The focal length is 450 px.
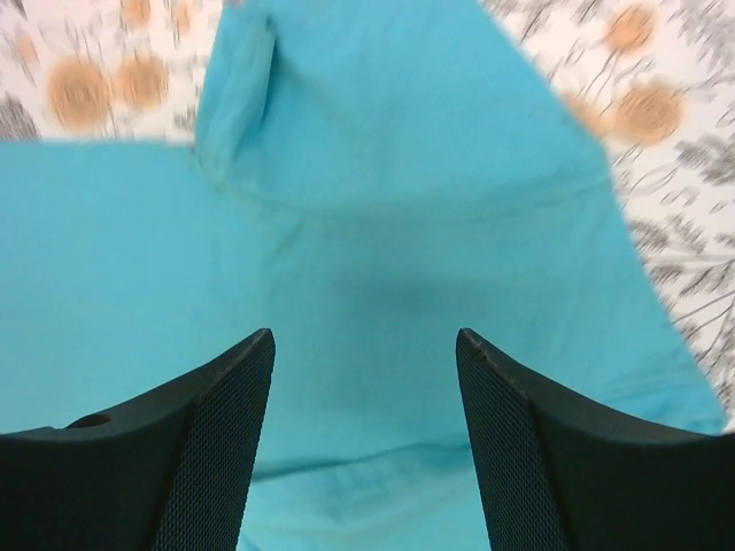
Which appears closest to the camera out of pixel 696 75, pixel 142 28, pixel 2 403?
pixel 696 75

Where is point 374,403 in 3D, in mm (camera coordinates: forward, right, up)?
(248, 4, -67)

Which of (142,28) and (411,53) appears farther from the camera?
(142,28)

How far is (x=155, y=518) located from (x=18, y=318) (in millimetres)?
280

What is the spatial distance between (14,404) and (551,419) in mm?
339

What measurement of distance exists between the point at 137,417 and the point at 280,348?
0.177 m

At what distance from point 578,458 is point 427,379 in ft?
0.590

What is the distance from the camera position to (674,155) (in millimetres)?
209

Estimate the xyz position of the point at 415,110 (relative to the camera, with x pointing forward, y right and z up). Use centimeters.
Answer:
(22.6, 2.4, 8.5)

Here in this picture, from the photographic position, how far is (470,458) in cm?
24.3

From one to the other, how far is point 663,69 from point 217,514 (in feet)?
0.819

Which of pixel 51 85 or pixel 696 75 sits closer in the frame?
pixel 696 75

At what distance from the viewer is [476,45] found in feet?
0.711

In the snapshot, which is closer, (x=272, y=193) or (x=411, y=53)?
(x=411, y=53)

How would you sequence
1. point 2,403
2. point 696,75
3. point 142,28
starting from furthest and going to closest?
point 2,403 > point 142,28 > point 696,75

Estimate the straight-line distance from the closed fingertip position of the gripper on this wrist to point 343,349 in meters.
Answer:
0.100

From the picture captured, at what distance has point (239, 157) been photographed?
0.222 m

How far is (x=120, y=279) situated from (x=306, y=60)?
164 mm

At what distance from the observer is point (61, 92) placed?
256mm

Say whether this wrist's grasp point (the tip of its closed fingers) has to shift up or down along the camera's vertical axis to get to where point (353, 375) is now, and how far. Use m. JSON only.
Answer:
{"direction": "down", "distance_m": 0.033}

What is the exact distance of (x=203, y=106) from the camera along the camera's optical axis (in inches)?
8.16

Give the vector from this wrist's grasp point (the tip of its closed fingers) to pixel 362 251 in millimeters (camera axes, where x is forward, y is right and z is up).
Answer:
(90, -2, 34)

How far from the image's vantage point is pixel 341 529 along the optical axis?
260mm

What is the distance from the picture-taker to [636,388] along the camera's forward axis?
225mm

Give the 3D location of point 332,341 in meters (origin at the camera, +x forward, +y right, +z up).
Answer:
(0.247, -0.019, -0.033)

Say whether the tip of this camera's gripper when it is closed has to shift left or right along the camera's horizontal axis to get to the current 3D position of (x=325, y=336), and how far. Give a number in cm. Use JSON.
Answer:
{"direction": "left", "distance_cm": 2.2}

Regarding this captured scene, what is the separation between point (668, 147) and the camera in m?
0.209
